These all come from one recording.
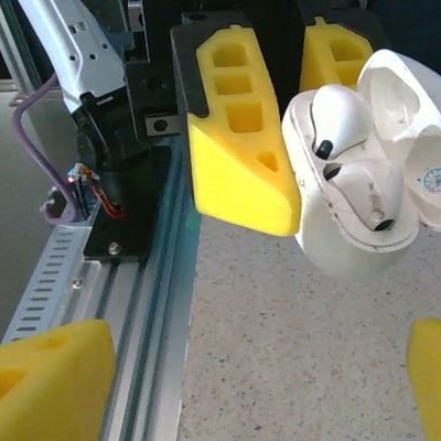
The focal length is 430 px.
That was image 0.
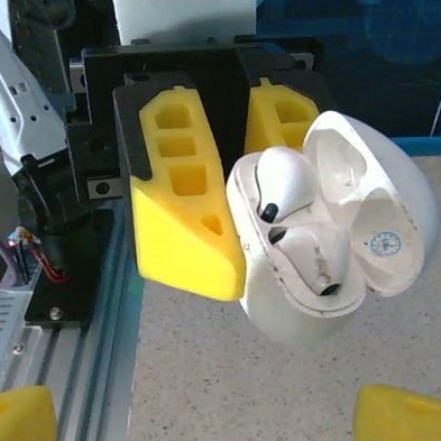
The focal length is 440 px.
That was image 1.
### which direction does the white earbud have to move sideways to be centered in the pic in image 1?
left

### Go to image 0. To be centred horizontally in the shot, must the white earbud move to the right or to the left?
left

